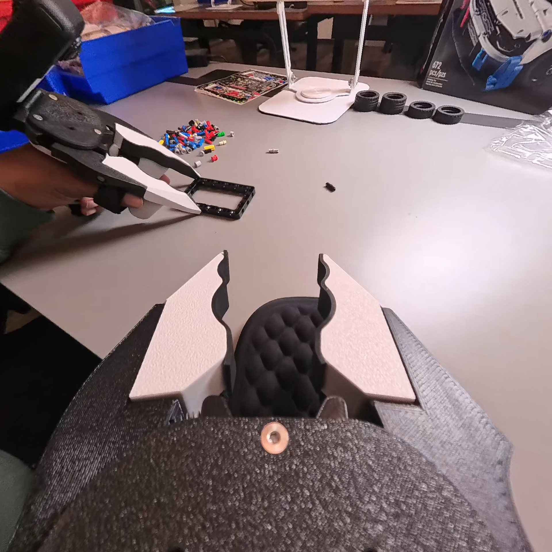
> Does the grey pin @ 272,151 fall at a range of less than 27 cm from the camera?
No
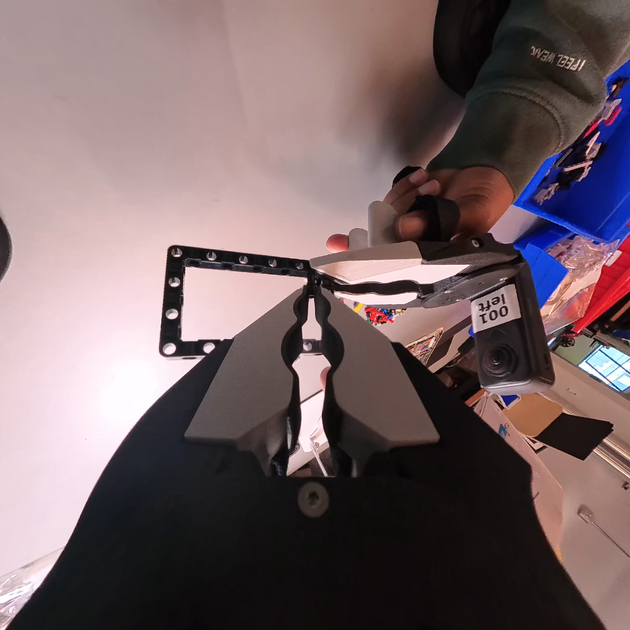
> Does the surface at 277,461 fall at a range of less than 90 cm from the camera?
Yes
